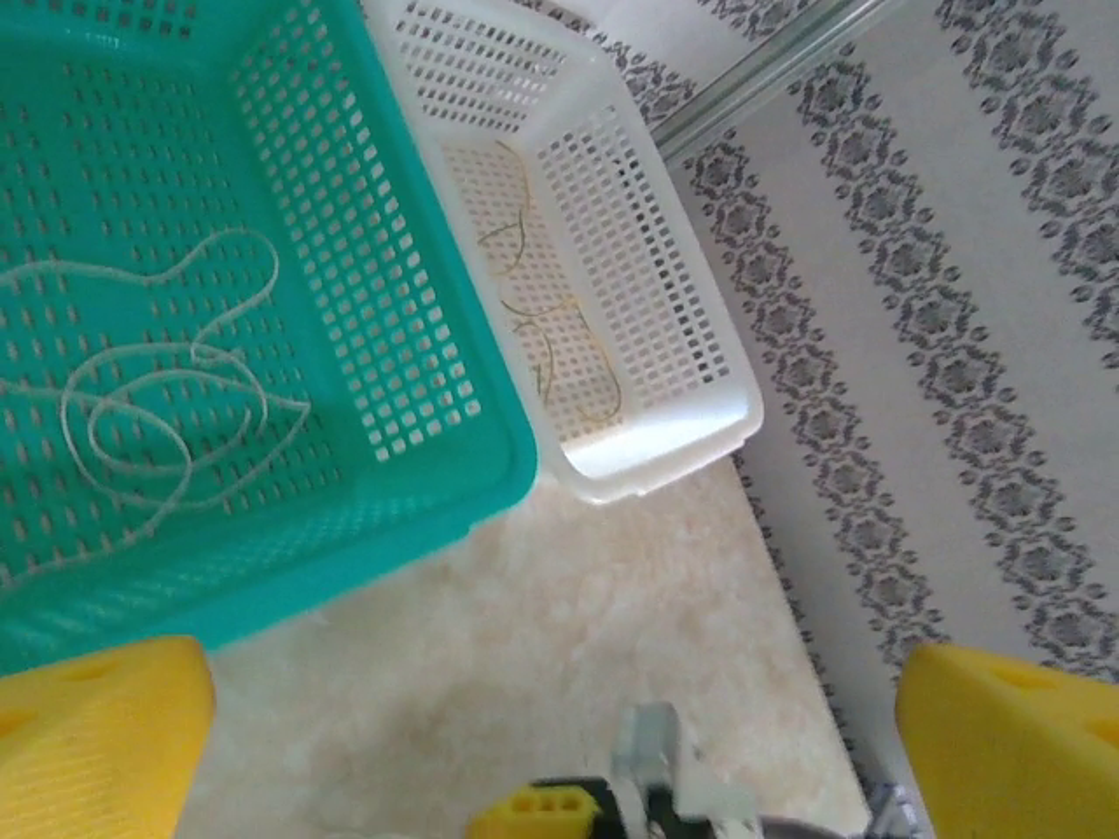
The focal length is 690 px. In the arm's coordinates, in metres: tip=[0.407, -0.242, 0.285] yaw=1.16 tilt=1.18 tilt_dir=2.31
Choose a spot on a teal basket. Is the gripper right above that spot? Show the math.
Teal basket: at (165, 123)
Going straight down, the gripper lands at: (52, 775)
Error right in the picture ≈ -0.057 m (as if seen from straight overhead; perspective puts the point's pixel right of the landing spot)
Error up in the picture ≈ 0.320 m
Picture right, in the arm's axes = (cos(yaw), sin(yaw)) = (cos(1.16), sin(1.16)) = (0.399, 0.917)
Picture up, in the arm's axes = (-sin(yaw), cos(yaw)) = (-0.917, 0.399)
Move = error right × picture right + error up × picture up = -0.057 × (0.399, 0.917) + 0.320 × (-0.917, 0.399) = (-0.316, 0.075) m
New position = tip + move = (0.407, -0.242) + (-0.316, 0.075) = (0.091, -0.167) m
Length of the move = √((-0.316)² + 0.075²) = 0.325 m
Lined up (within 0.02 m)? 0.325 ≥ 0.02, so no
